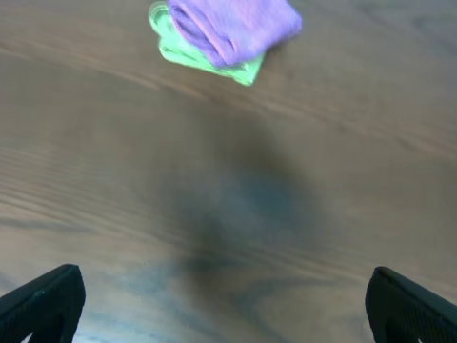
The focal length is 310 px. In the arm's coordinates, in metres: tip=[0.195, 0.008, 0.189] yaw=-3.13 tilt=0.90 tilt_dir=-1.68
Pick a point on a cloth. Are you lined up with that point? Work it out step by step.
Cloth: at (233, 28)
Spot straight below the gripper: (185, 304)
Gap right in the picture ≈ 0.033 m
Gap up in the picture ≈ 0.290 m
Picture right, in the arm's axes = (cos(yaw), sin(yaw)) = (cos(-3.13), sin(-3.13)) = (-1.000, -0.012)
Picture up, in the arm's axes = (-sin(yaw), cos(yaw)) = (0.012, -1.000)
Move = gap right × picture right + gap up × picture up = 0.033 × (-1.000, -0.012) + 0.290 × (0.012, -1.000) = (-0.030, -0.290) m
New position = tip + move = (0.195, 0.008) + (-0.030, -0.290) = (0.165, -0.282) m
Distance to move = √((-0.030)² + (-0.290)²) = 0.292 m
Lined up (within 0.02 m)? 0.292 ≥ 0.02, so no
